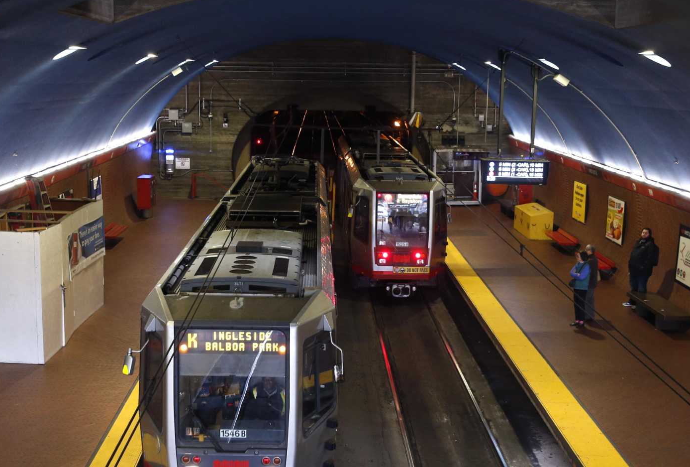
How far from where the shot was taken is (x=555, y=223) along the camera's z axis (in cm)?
2434

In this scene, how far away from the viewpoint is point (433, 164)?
2676cm

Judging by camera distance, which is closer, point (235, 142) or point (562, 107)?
point (562, 107)

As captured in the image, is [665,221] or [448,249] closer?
[665,221]

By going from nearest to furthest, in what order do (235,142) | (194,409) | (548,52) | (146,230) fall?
1. (194,409)
2. (548,52)
3. (146,230)
4. (235,142)

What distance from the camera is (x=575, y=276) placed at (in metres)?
15.2

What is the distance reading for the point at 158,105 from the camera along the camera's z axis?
84.0ft

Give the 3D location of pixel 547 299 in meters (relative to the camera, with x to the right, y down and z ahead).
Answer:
(4.03, 1.33, 17.28)

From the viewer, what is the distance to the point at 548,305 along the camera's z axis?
16840 mm

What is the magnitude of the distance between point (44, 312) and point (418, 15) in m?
8.60

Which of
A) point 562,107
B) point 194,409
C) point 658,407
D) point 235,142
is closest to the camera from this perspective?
point 194,409

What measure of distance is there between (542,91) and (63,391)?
12793 millimetres

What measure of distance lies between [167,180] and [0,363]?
16493 mm

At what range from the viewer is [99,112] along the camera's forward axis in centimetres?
1897

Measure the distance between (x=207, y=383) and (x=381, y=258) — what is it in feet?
31.4

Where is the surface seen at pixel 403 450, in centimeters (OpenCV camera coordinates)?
(74, 273, 1084)

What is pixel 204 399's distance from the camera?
310 inches

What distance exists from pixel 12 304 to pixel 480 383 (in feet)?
23.5

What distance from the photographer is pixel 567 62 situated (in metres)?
15.2

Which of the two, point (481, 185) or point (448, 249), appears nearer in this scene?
point (448, 249)

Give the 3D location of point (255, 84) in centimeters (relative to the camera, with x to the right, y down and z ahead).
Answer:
(-291, -486, 2838)

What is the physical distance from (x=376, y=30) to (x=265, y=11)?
20.1 feet

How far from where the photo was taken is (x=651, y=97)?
13.6 metres
